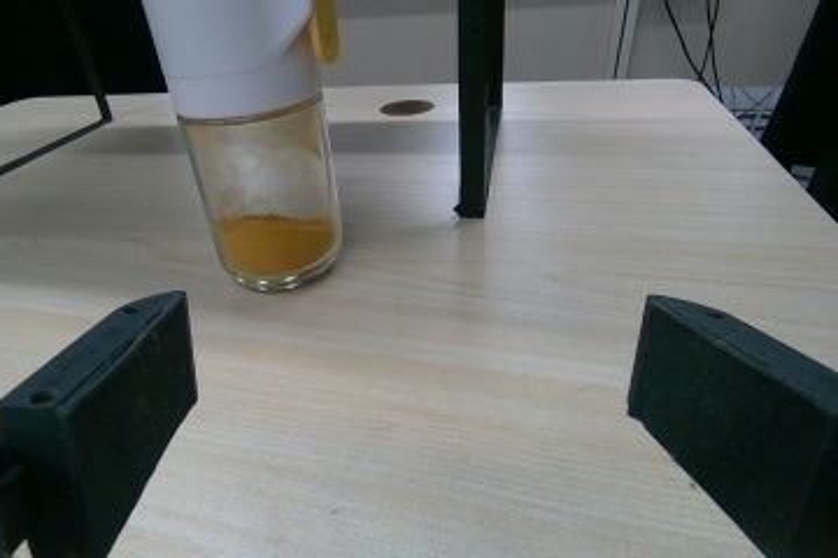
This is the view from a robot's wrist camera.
the small jar @ [261, 161] span across ... 6.1 cm
the white cap z distance from camera ... 18.8 cm
